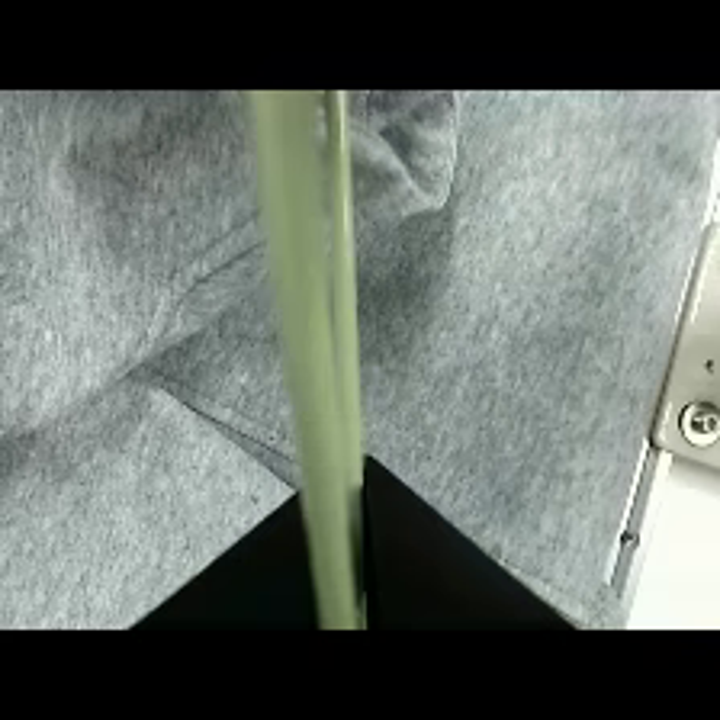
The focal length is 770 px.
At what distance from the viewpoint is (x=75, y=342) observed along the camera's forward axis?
0.793 ft

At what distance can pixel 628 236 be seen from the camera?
0.957 ft

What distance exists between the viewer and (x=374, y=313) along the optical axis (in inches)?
11.51

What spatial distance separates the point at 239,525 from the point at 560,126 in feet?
0.643

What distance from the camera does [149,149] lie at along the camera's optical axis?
24.7 cm

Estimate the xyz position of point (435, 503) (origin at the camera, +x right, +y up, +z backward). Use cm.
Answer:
(3.5, -4.6, -27.2)

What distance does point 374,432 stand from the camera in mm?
284

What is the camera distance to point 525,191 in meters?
0.299

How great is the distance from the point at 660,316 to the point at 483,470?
87mm

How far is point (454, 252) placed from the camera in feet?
0.969

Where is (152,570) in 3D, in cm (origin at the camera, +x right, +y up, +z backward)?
(-6.2, -6.7, -26.0)

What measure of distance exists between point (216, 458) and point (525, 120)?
0.583ft

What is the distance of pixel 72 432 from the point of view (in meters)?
0.254

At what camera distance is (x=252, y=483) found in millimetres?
251

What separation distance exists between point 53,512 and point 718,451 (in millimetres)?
259

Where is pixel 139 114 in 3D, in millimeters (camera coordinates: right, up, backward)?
(-62, 82, -245)

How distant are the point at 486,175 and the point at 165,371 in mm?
144

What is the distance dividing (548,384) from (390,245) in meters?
0.079
